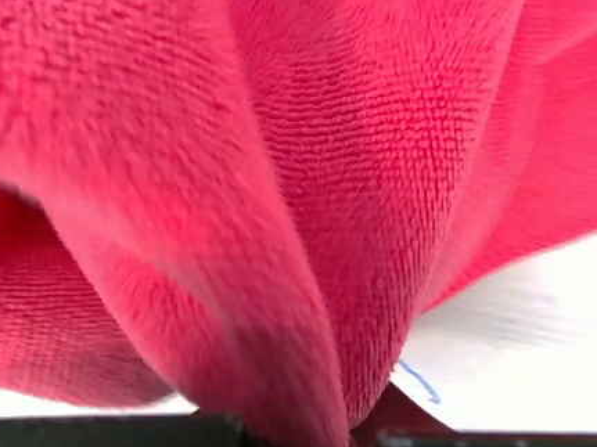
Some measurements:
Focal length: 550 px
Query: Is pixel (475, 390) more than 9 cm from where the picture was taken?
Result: Yep
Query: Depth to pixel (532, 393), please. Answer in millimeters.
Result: Estimated at 176 mm.
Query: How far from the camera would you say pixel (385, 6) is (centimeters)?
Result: Close to 10.0 cm.
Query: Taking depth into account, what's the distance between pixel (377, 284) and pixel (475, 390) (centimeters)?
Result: About 11.1 cm apart.
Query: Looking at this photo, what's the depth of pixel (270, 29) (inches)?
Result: The camera is 4.0 in from pixel (270, 29).
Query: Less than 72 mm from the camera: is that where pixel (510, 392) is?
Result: Nope
